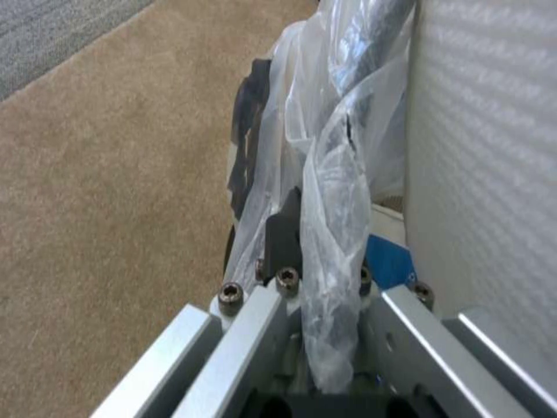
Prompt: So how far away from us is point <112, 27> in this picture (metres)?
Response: 0.567

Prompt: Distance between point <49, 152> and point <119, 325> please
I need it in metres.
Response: 0.232

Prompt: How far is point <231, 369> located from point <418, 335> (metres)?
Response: 0.048

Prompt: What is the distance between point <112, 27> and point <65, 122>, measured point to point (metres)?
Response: 0.214

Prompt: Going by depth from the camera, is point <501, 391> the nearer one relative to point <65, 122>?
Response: yes

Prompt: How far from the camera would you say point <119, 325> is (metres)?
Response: 0.350

